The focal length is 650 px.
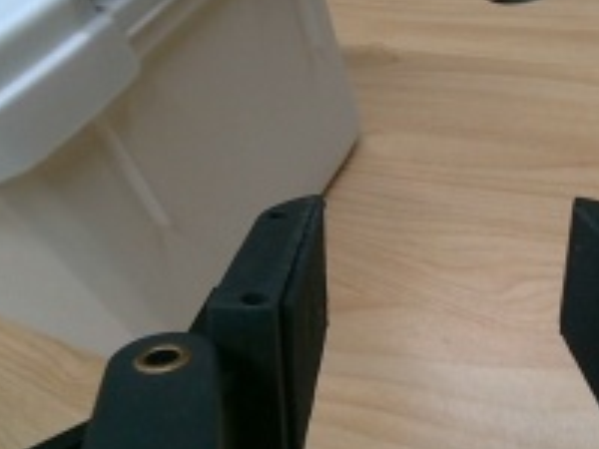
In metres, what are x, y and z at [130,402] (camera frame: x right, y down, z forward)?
(-0.016, 0.017, 0.065)

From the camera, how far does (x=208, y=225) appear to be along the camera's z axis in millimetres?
240

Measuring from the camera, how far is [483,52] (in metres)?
0.348

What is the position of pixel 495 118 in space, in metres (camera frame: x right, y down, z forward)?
(0.096, -0.052, 0.308)

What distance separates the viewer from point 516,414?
20.6cm

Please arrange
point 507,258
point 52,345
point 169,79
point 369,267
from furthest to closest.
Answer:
point 52,345 > point 369,267 > point 507,258 > point 169,79

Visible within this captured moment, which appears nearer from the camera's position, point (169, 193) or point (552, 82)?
point (169, 193)

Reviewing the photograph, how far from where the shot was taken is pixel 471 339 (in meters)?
0.230

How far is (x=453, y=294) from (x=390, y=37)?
0.656 feet

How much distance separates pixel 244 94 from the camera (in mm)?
241

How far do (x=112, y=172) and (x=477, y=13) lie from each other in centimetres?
26.3

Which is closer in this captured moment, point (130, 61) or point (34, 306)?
point (130, 61)

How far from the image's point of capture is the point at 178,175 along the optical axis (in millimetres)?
222

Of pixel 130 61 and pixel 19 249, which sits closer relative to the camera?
pixel 130 61

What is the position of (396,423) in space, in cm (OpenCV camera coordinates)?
(3.3, 6.8, 21.8)

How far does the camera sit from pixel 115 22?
184mm

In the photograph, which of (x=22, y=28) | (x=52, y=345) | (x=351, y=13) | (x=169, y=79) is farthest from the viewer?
(x=351, y=13)

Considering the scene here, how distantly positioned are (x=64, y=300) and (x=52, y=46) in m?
0.098

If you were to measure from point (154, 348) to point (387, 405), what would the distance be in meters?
0.165

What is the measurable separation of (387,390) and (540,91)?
6.87 inches

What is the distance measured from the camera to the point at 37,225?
19.4 cm

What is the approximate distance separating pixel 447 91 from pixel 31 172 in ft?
0.722

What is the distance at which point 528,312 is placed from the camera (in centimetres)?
23.0
